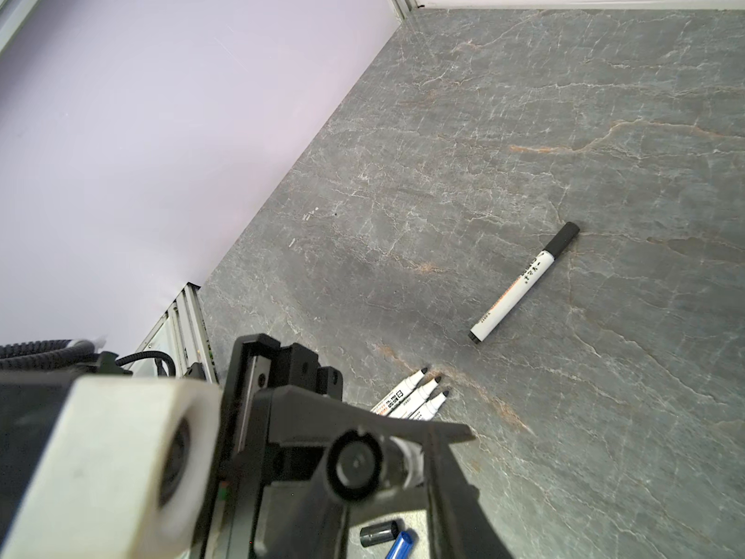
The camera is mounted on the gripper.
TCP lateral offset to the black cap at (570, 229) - 169 mm to the right
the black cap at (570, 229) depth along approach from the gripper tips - 208 mm
